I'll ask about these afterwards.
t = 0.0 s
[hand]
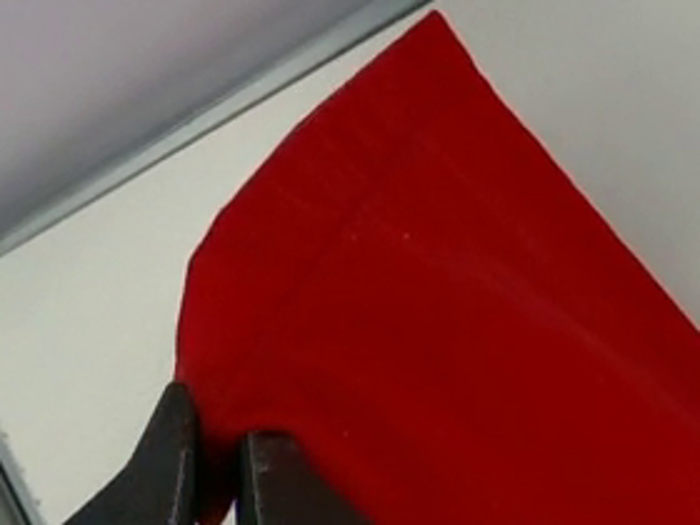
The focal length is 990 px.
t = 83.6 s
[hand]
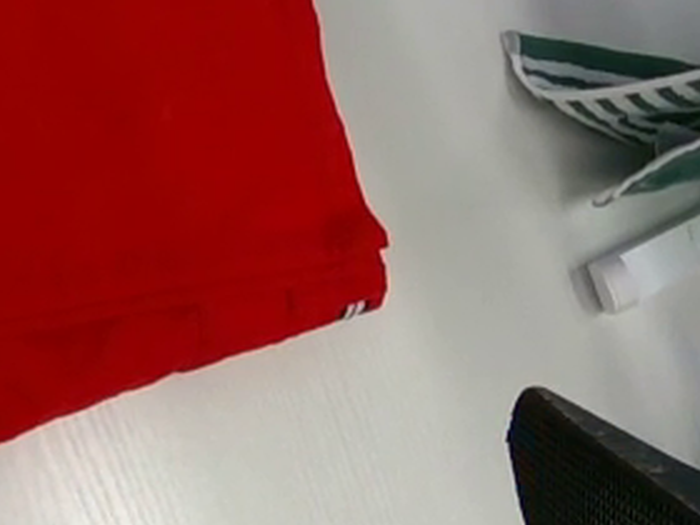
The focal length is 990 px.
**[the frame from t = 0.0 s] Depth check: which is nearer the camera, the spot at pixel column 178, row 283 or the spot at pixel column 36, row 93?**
The spot at pixel column 36, row 93

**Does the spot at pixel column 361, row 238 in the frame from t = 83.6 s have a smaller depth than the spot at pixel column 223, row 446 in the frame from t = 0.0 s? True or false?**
False

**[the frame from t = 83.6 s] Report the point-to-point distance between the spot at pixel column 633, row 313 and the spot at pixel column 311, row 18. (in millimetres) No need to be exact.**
275 mm

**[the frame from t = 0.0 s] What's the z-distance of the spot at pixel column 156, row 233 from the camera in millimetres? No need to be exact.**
411 mm

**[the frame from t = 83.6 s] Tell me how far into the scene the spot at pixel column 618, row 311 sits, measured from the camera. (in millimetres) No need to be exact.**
565 mm

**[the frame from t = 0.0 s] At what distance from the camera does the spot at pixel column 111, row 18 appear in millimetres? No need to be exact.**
329 mm

